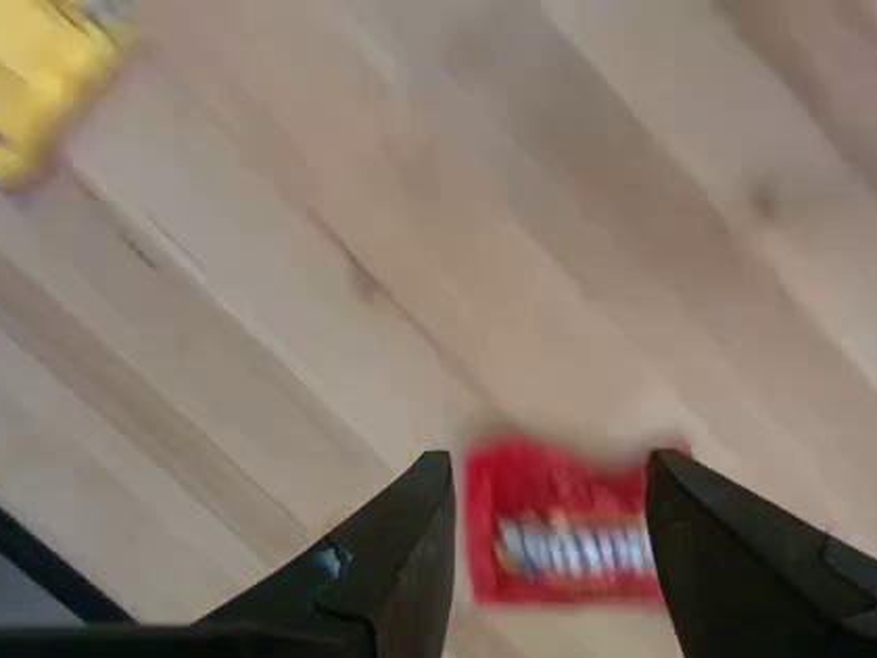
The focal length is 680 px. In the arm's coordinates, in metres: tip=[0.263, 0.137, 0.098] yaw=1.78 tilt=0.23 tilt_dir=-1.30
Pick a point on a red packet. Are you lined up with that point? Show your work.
Red packet: pixel (558, 531)
Spot straight below the gripper: (620, 308)
Error right in the image ≈ -0.014 m
Error up in the image ≈ -0.071 m
Image right, in the arm's axes = (cos(yaw), sin(yaw)) = (cos(1.78), sin(1.78)) = (-0.208, 0.978)
Image up, in the arm's axes = (-sin(yaw), cos(yaw)) = (-0.978, -0.208)
Move = error right · image right + error up · image up = -0.014 · (-0.208, 0.978) + (-0.071) · (-0.978, -0.208) = (0.072, 0.001) m
Target = tip + move = (0.263, 0.137) + (0.072, 0.001) = (0.335, 0.138) m
Length of the move = √(0.072² + 0.001²) = 0.072 m
Lined up (within 0.02 m)? 0.072 ≥ 0.02, so no
